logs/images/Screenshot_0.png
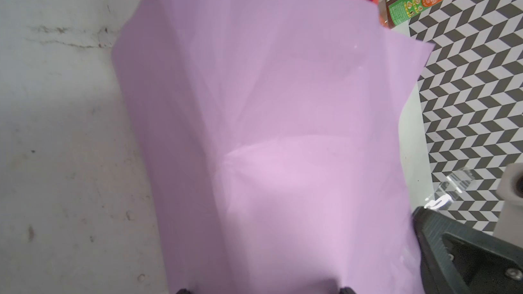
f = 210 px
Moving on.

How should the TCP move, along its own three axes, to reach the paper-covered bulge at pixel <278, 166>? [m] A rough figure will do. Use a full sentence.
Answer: Relative to the jaws and in their own frame, the paper-covered bulge at pixel <278, 166> is 0.01 metres to the right, 0.06 metres up and 0.00 metres back.
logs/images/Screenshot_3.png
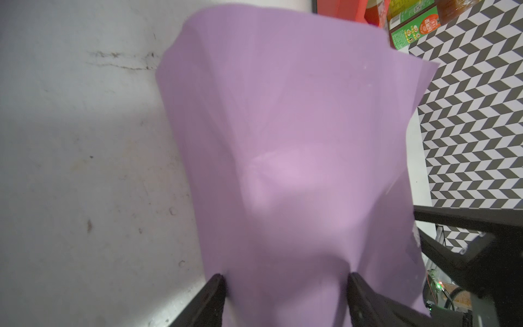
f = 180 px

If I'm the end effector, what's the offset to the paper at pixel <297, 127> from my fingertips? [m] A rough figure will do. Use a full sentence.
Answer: My fingers reach the paper at pixel <297, 127> once I move 0.01 metres to the right, 0.07 metres up and 0.00 metres forward.
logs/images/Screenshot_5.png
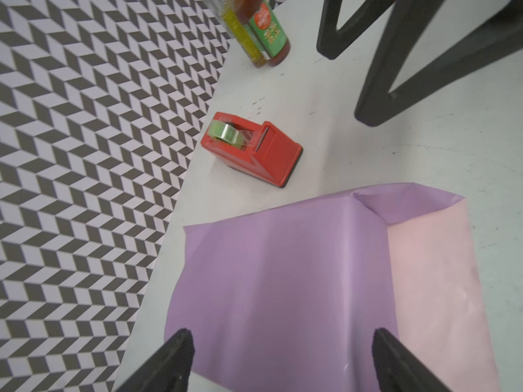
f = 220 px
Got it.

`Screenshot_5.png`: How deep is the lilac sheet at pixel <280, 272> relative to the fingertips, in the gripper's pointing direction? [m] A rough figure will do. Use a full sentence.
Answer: Along where the gripper points, the separation between its tips and the lilac sheet at pixel <280, 272> is 0.07 metres.
